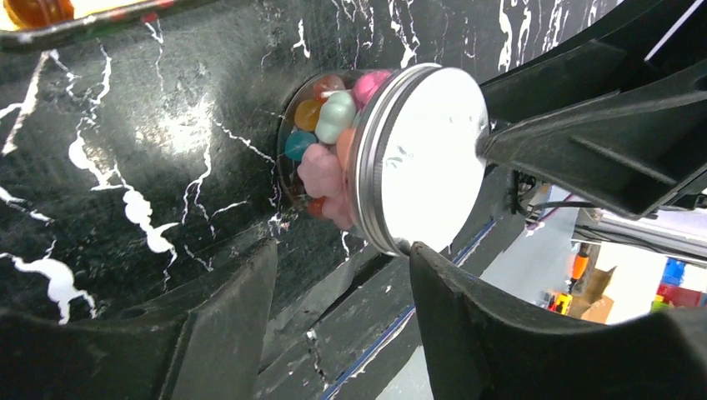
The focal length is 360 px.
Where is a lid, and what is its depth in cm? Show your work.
Location: (418, 167)
Edges: (409, 248), (427, 64)
Apparent size = sqrt((427 - 409)^2 + (248 - 64)^2) = 185 px
Real size: about 7.2 cm
Distance = focal length * real size / apparent size = 360 * 7.2 / 185 = 14.0 cm
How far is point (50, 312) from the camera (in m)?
0.123
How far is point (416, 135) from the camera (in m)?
0.135
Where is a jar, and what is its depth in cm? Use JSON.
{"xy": [381, 167], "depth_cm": 12.6}
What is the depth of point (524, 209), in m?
0.440
